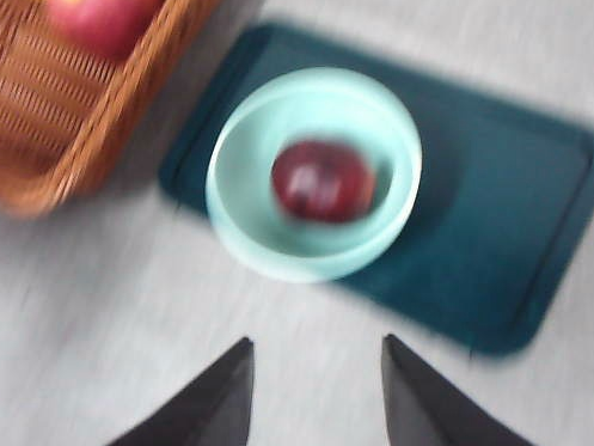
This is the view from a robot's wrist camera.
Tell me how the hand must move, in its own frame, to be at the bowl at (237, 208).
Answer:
Left 4.7 cm, down 3.6 cm, forward 19.9 cm.
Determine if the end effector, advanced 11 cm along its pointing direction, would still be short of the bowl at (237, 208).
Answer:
Yes.
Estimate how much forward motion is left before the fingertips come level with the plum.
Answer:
17.9 cm.
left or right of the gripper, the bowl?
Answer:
Left.
